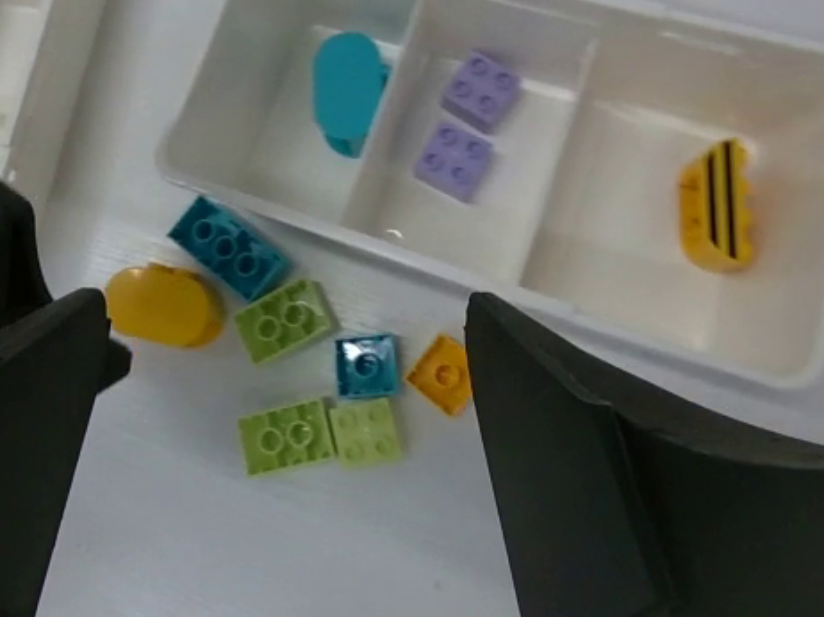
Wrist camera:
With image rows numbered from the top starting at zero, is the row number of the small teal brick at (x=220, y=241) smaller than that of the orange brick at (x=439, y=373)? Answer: Yes.
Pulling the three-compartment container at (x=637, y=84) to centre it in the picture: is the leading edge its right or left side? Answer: Left.
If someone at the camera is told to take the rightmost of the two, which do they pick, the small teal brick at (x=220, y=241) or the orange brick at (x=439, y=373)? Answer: The orange brick.
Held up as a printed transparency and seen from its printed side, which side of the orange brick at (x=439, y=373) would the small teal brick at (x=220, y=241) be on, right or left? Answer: Left.
